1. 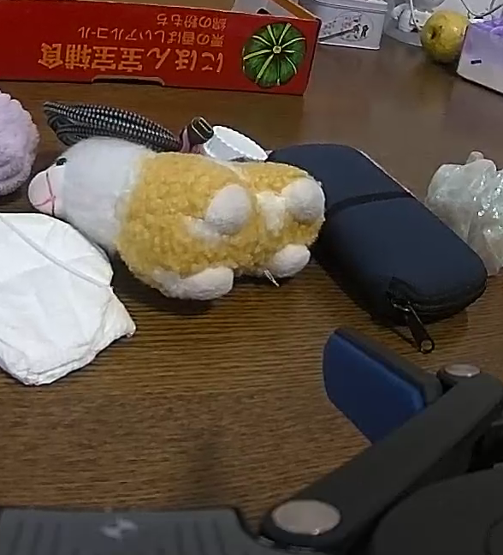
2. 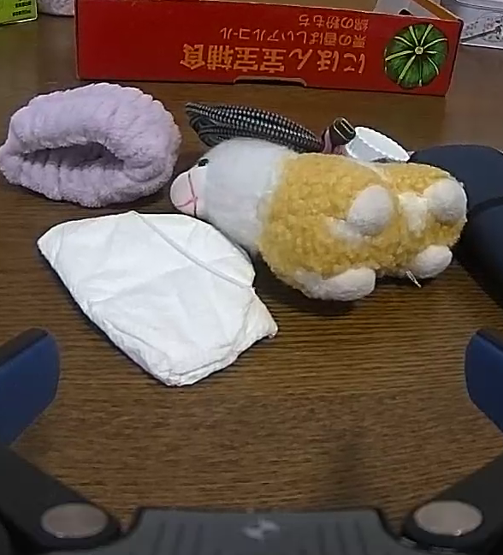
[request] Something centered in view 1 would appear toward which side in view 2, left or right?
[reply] right
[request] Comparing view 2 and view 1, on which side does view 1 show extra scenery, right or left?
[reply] right
